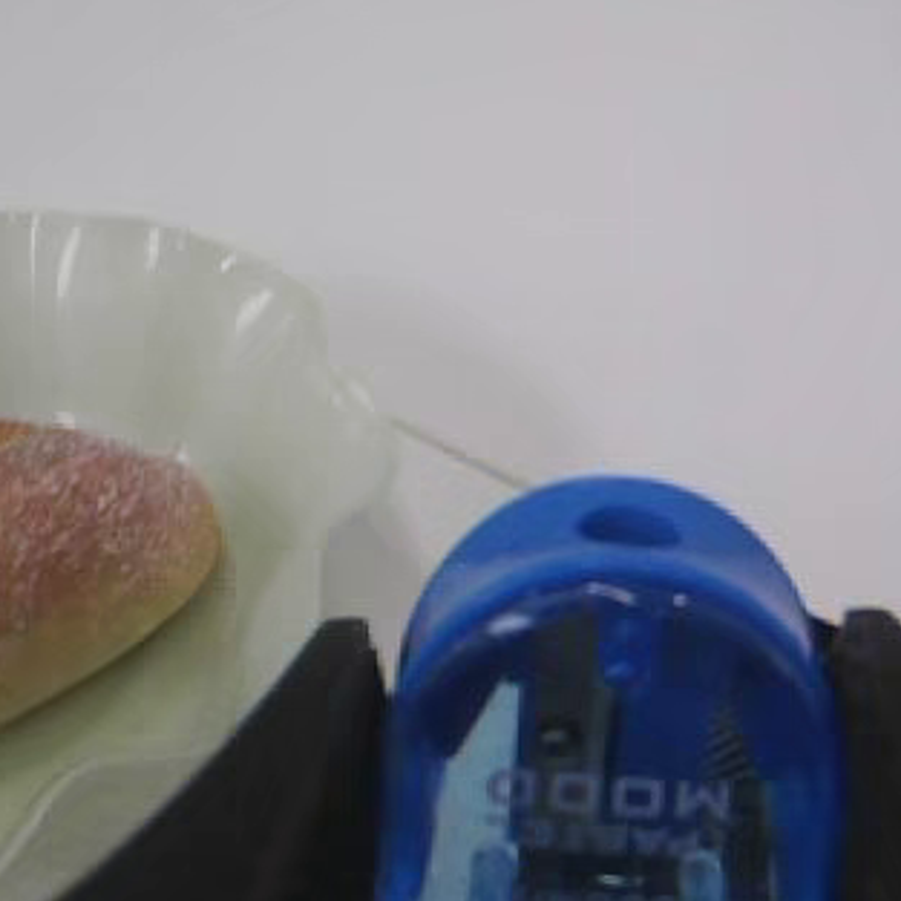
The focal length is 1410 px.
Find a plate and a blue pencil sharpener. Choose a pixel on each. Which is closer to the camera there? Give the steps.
Plate: at (139, 332), depth ≈ 40.9 cm
Blue pencil sharpener: at (614, 778), depth ≈ 10.2 cm
Comparison: 10.2 < 40.9
Closer to the camera: blue pencil sharpener
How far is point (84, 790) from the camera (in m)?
0.275
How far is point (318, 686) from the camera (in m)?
0.102
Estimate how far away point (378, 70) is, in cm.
58.5
